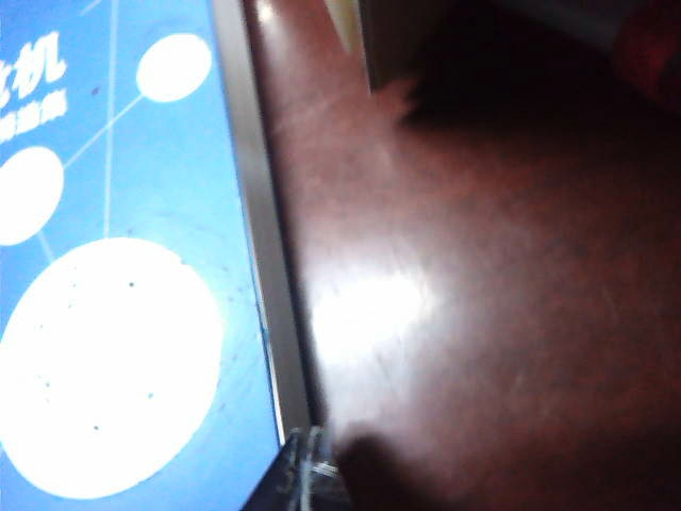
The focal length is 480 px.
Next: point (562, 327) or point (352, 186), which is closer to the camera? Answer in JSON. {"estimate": "point (562, 327)"}
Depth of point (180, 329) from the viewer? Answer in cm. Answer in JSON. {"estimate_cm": 12.2}
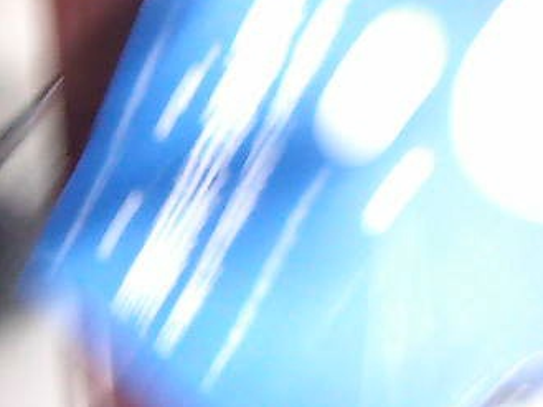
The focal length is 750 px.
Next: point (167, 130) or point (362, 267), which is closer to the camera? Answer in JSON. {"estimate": "point (362, 267)"}
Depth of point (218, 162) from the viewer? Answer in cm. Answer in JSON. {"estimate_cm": 25.3}
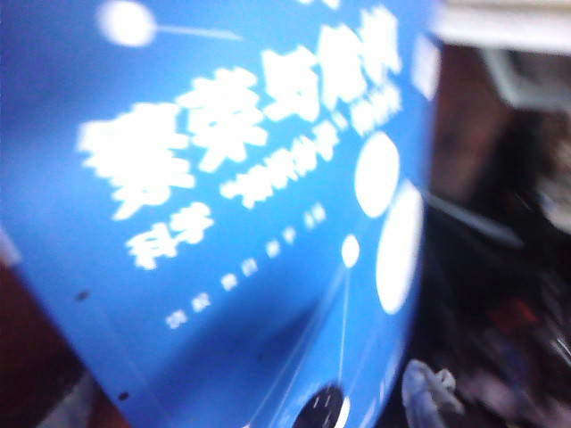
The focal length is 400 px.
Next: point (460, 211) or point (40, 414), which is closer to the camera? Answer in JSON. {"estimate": "point (40, 414)"}
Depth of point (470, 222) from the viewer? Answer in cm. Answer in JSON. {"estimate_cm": 21.9}
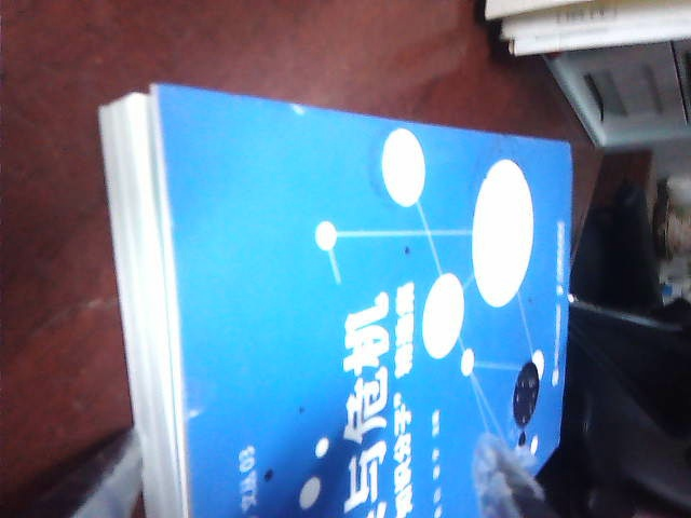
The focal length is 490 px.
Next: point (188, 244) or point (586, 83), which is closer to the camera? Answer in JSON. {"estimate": "point (188, 244)"}
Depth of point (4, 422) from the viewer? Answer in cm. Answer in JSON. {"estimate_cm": 8.2}
